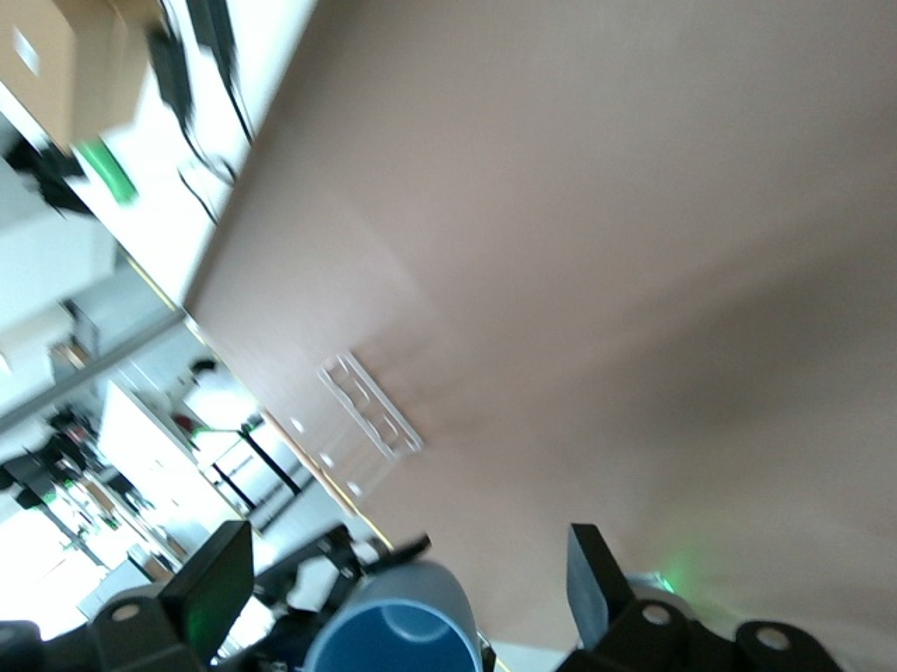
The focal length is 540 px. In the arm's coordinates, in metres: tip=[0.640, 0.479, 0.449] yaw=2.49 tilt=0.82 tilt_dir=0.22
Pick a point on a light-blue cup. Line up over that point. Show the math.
Light-blue cup: at (409, 619)
Spot straight below the gripper: (737, 117)
Error right in the picture ~ -0.041 m
Error up in the picture ~ -0.187 m
Picture right, in the arm's axes = (cos(yaw), sin(yaw)) = (cos(2.49), sin(2.49)) = (-0.795, 0.606)
Picture up, in the arm's axes = (-sin(yaw), cos(yaw)) = (-0.606, -0.795)
Move = error right * picture right + error up * picture up = -0.041 * (-0.795, 0.606) + (-0.187) * (-0.606, -0.795) = (0.146, 0.124) m
Target = tip + move = (0.640, 0.479) + (0.146, 0.124) = (0.786, 0.603) m
Length of the move = sqrt(0.146**2 + 0.124**2) = 0.192 m
Lined up already (within 0.02 m)? 0.192 >= 0.02, so no
